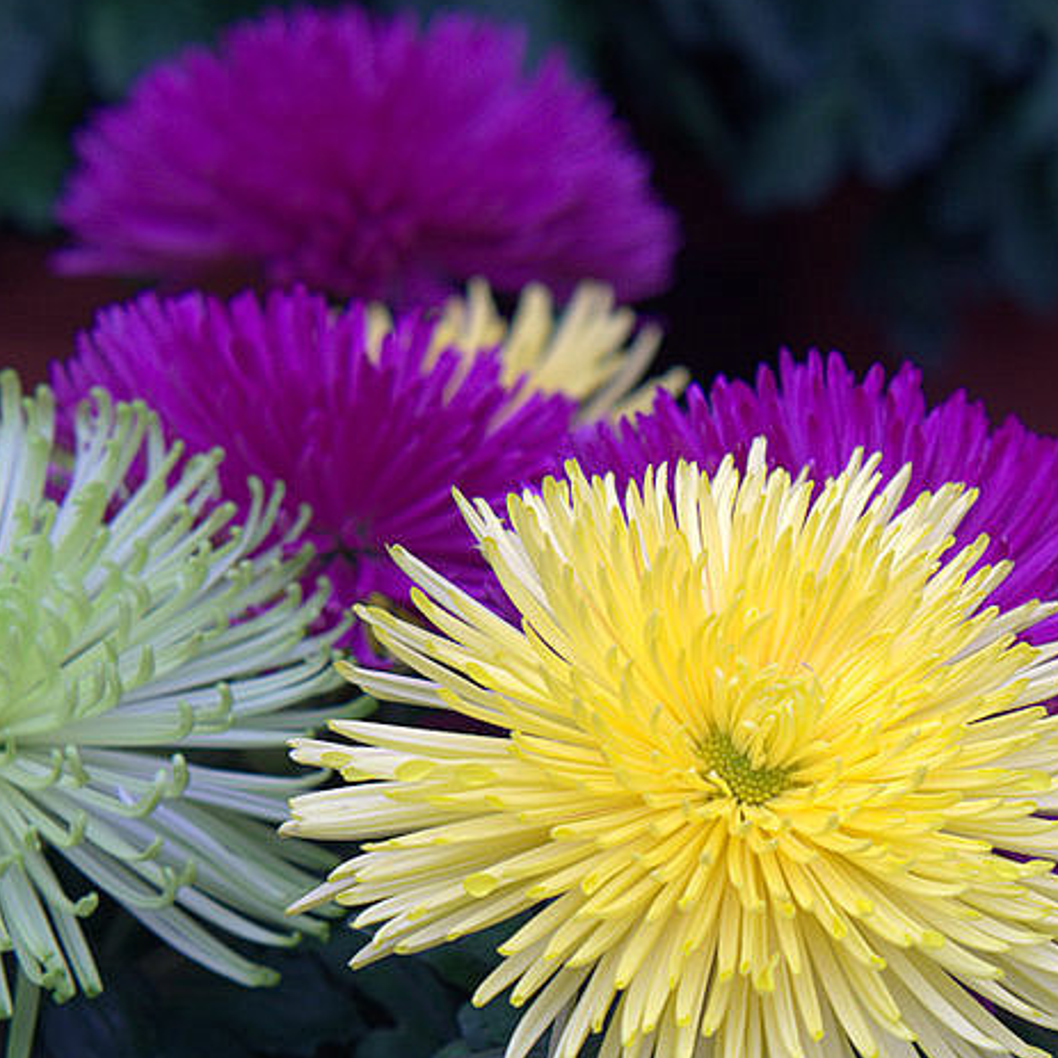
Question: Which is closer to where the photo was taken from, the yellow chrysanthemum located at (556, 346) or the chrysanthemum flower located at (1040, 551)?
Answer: Looks like the chrysanthemum flower.

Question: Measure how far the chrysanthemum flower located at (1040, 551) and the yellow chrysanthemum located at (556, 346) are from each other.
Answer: roughly 16.1 cm

